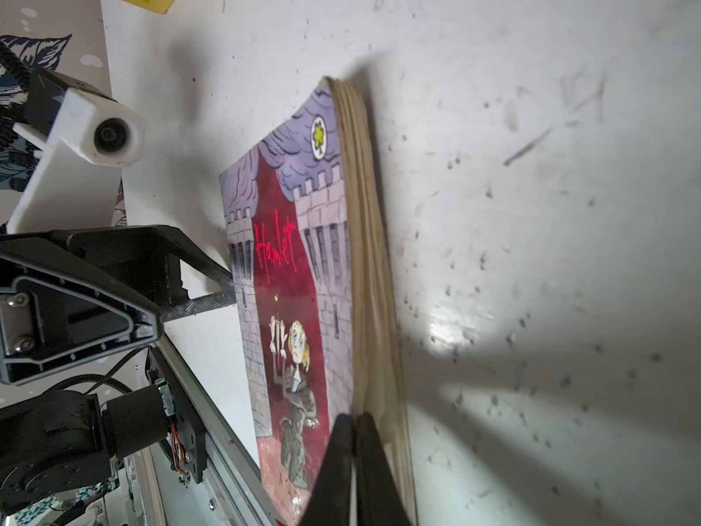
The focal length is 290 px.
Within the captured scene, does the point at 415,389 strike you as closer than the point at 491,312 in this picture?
No

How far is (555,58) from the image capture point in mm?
62

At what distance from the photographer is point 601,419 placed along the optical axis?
0.217ft

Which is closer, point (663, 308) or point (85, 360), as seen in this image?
point (663, 308)

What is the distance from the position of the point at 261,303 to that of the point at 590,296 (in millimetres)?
144

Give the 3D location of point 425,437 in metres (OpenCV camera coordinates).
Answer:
(0.026, 0.056, 0.102)

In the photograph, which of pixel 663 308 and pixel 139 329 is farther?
pixel 139 329

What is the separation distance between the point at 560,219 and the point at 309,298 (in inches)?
3.44

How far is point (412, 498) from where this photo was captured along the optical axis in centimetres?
10.8

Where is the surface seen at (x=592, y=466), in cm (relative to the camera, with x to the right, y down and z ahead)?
(5.6, 4.4, 6.9)

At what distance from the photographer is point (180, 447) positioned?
0.334 meters

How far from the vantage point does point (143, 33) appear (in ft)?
0.941

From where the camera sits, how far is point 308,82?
4.72 inches

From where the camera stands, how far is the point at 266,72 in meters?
0.140

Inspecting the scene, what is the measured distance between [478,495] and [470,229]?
77 mm

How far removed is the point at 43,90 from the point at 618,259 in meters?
0.246

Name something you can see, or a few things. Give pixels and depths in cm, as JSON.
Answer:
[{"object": "book", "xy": [299, 296], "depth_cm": 12.9}]

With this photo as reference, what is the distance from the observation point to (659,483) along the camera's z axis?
0.061 metres
